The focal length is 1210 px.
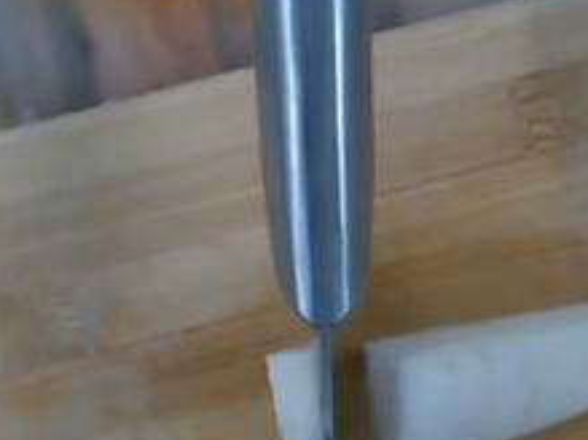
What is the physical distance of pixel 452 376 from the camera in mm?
273

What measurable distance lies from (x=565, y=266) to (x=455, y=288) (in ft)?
0.090

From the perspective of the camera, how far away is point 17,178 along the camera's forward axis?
302mm

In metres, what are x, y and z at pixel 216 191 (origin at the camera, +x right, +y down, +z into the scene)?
(-0.019, -0.007, 0.299)

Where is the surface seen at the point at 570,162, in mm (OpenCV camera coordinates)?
(68, -14, 294)

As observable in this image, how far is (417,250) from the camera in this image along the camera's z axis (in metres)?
0.297

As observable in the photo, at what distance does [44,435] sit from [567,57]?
0.521 feet

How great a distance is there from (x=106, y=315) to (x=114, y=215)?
0.97 inches

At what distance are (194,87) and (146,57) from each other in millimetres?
23

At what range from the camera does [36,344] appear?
0.304 meters

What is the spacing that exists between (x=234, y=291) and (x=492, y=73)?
0.083 meters

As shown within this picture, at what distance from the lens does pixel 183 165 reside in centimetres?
29.9

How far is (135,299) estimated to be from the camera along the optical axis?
302 mm

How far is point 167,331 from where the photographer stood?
0.302 meters

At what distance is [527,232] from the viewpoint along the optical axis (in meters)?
0.295

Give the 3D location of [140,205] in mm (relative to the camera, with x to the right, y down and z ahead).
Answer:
(-38, -4, 300)

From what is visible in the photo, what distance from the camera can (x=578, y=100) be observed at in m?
0.292
